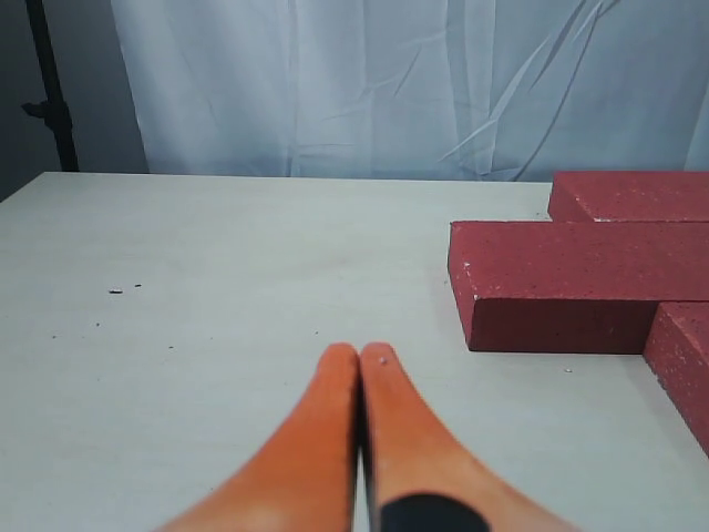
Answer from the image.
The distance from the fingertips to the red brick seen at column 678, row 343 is 318 mm.
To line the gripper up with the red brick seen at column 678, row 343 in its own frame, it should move 209 mm right and 115 mm down.
